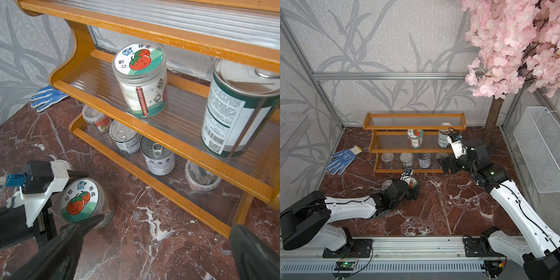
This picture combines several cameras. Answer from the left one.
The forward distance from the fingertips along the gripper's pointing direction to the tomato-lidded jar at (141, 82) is 17.9 centimeters.
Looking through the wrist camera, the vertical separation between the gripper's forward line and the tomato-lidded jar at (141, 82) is 5.6 centimeters up.
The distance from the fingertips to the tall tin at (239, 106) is 12.7 centimeters.
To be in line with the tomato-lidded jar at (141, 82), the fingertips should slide 2.3 centimeters to the left.
